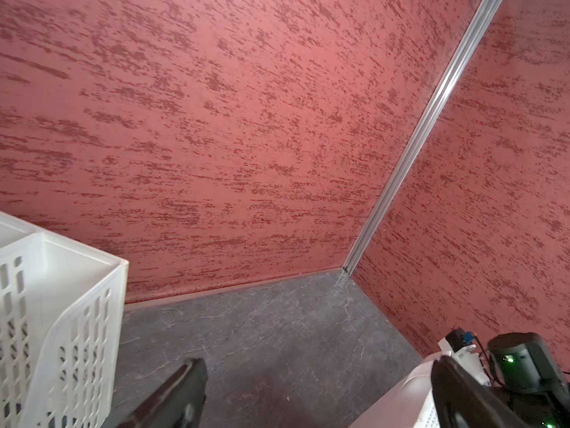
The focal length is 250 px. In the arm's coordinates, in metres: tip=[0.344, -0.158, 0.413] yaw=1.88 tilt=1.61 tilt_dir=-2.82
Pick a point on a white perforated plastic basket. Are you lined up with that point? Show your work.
White perforated plastic basket: pixel (40, 287)
Going straight down, the gripper lands: below the image
Error right in the image ≈ -0.231 m
Error up in the image ≈ 0.146 m
Image right, in the arm's axes = (cos(yaw), sin(yaw)) = (cos(1.88), sin(1.88)) = (-0.304, 0.953)
Image up, in the arm's axes = (-sin(yaw), cos(yaw)) = (-0.953, -0.304)
Move = error right × image right + error up × image up = -0.231 × (-0.304, 0.953) + 0.146 × (-0.953, -0.304) = (-0.069, -0.265) m
Goal = tip + move = (0.344, -0.158) + (-0.069, -0.265) = (0.275, -0.423) m
Distance to move = √((-0.069)² + (-0.265)²) = 0.274 m
Lined up (within 0.02 m)? 0.274 ≥ 0.02, so no
